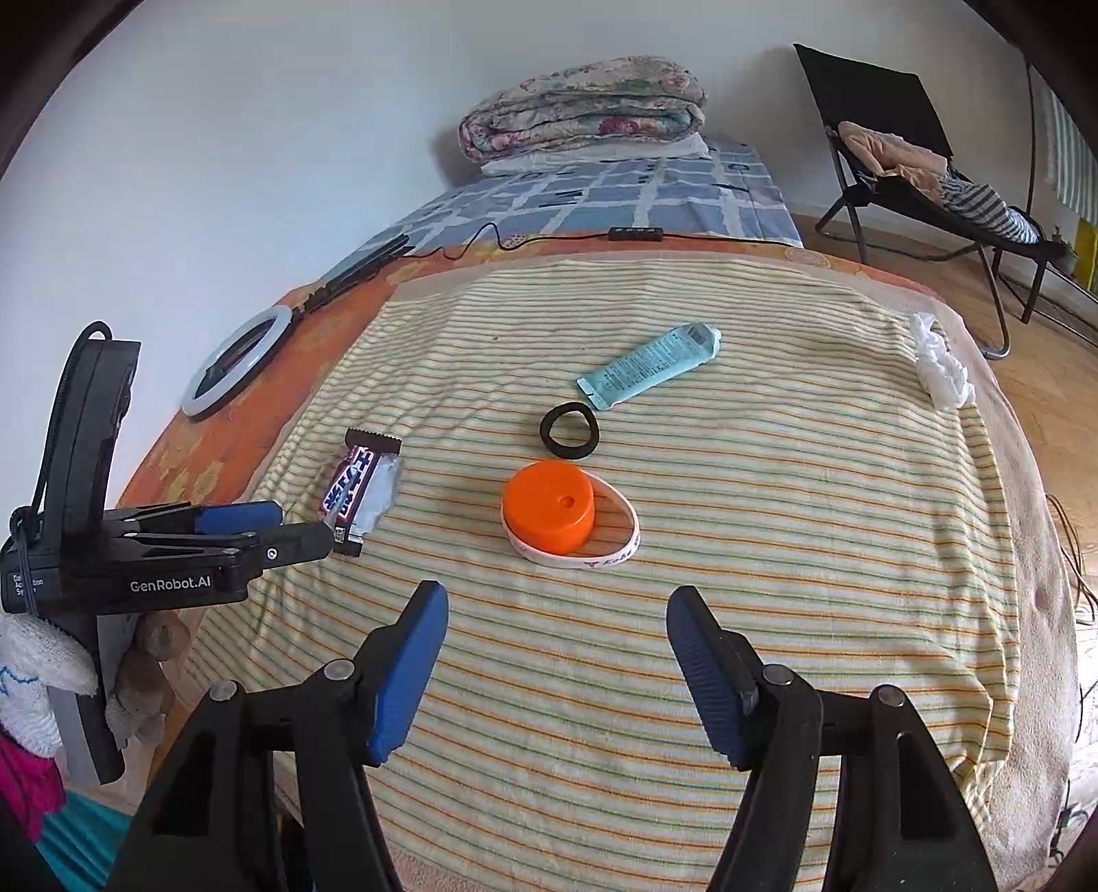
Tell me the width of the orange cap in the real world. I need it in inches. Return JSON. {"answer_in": 1.7}
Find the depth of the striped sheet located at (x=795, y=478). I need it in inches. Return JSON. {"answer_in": 7.9}
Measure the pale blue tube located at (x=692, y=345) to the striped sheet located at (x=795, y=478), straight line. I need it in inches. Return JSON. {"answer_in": 4.6}
